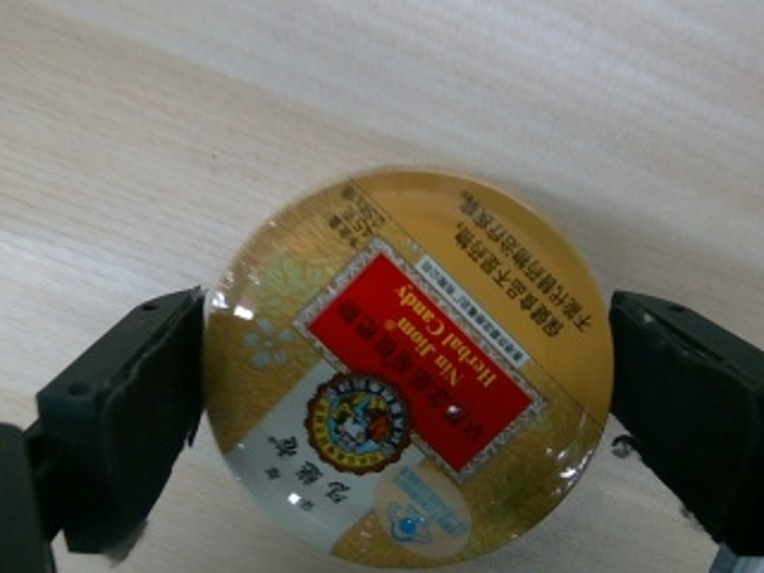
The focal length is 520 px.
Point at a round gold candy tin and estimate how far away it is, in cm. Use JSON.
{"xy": [407, 354], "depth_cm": 8.7}
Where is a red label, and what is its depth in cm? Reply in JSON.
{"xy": [383, 328], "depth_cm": 8.7}
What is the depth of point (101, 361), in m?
0.070
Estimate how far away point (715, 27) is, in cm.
10.3
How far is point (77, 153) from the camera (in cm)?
10.9
